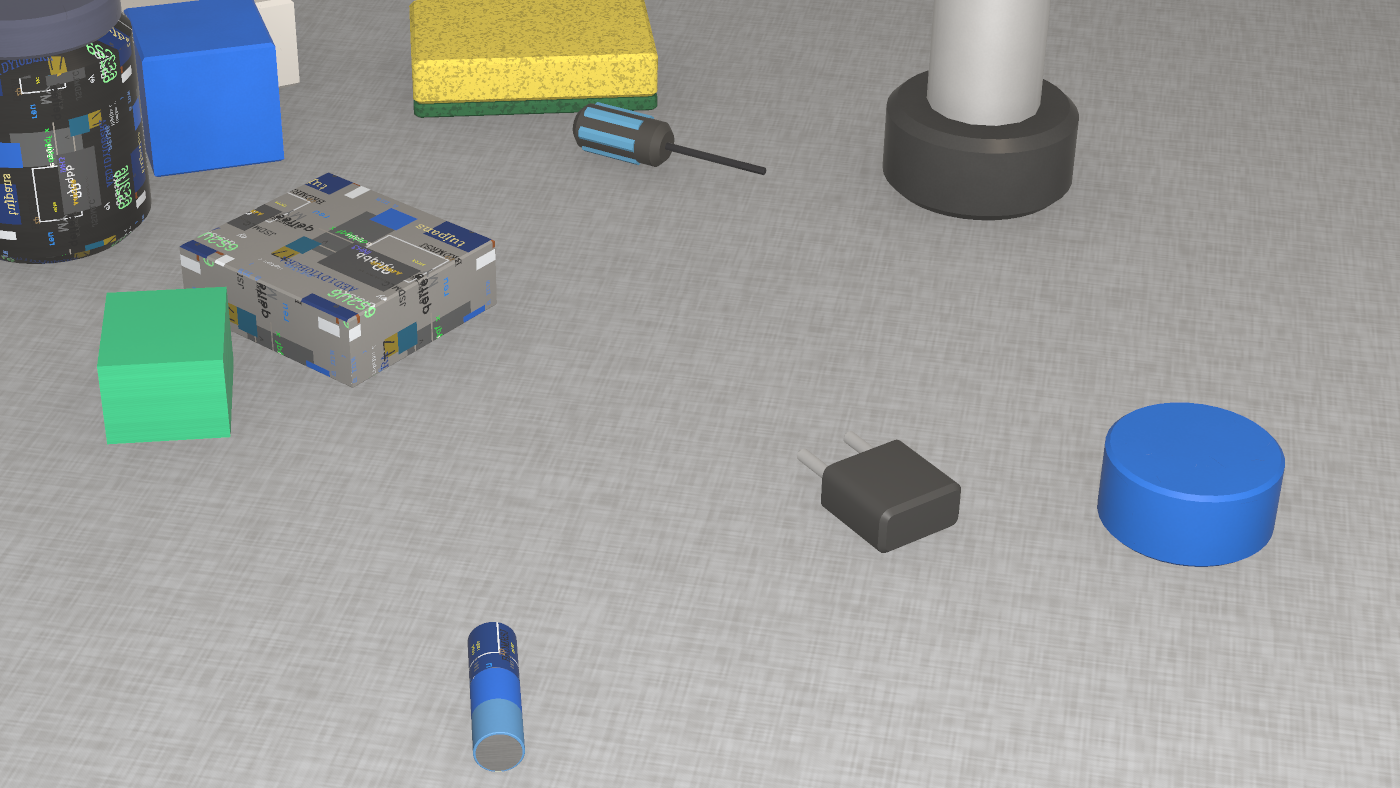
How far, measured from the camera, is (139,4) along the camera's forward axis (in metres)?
1.019

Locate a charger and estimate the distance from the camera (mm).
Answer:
[886,493], 769 mm

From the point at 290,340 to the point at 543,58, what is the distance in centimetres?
21.6

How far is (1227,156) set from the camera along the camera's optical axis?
101.0cm

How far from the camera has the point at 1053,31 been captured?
1113 mm

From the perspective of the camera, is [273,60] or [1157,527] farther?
[273,60]

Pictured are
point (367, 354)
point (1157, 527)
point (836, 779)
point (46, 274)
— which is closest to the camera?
point (836, 779)

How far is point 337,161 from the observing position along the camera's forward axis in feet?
3.250

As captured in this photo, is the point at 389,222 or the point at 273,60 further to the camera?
the point at 273,60

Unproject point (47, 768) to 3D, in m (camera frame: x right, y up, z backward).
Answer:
(-0.179, -0.103, -0.678)

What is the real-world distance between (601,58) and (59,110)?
23.7 cm

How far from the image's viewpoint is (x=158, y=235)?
3.071ft

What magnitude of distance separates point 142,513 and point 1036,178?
0.370m

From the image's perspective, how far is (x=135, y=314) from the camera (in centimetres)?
82.7

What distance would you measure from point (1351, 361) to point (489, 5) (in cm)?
40.3

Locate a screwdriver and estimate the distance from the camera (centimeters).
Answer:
(636,138), 98.1 centimeters

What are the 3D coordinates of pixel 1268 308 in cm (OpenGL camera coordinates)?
(20.9, 3.1, -90.5)

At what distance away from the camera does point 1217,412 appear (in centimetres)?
79.4

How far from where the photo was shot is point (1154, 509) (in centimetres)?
76.0
